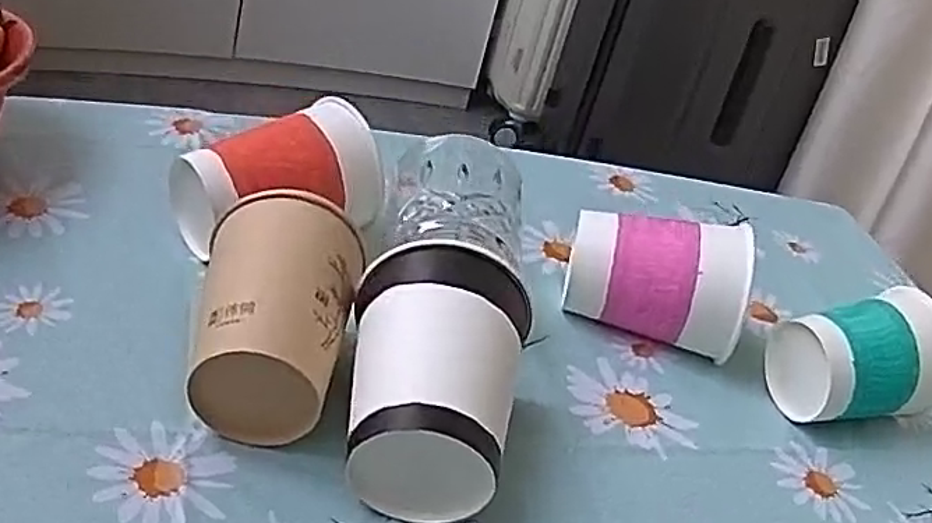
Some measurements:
In photo terms, if a rope tied to the brown paper cup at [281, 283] is pulled leftwards, does the brown paper cup move away from the centre or toward the centre? Return JSON.
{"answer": "away from the centre"}
Pushing it toward the image centre, which direction does the brown paper cup go: right or left? Return JSON.
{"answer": "right"}
